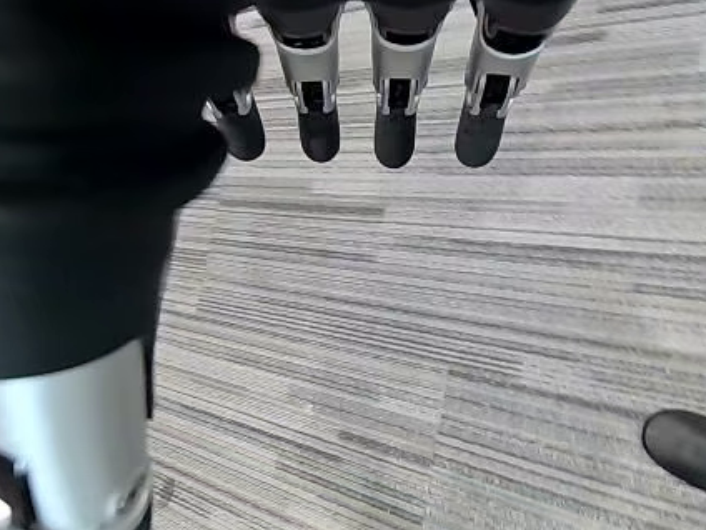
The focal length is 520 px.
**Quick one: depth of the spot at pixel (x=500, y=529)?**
Somewhere near 57.5 centimeters.

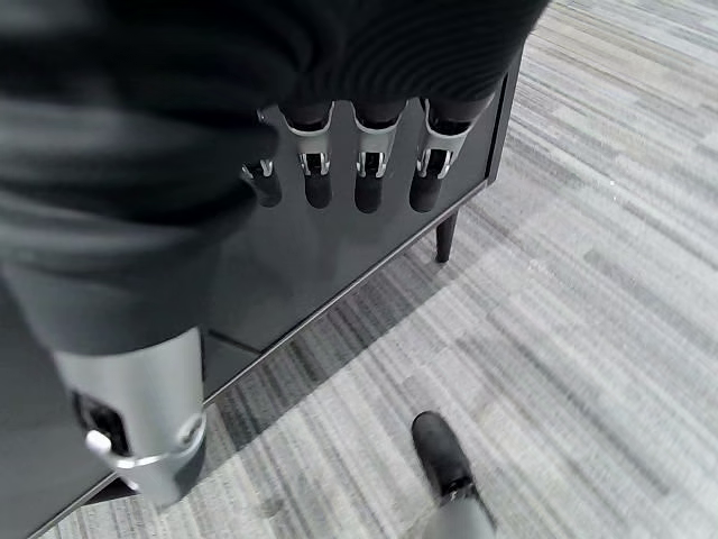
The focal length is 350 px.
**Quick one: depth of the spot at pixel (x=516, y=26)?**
Somewhere near 7.1 centimeters.

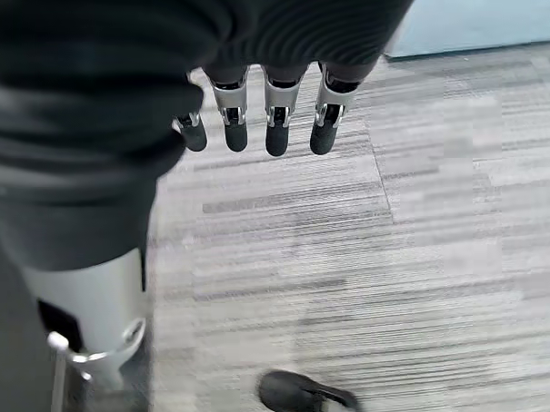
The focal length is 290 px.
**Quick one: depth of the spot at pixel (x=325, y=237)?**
Somewhere near 62.4 centimeters.

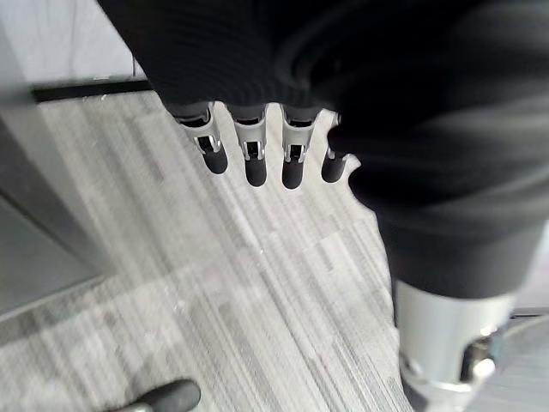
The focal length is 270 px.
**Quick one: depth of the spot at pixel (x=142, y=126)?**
Somewhere near 64.3 centimeters.

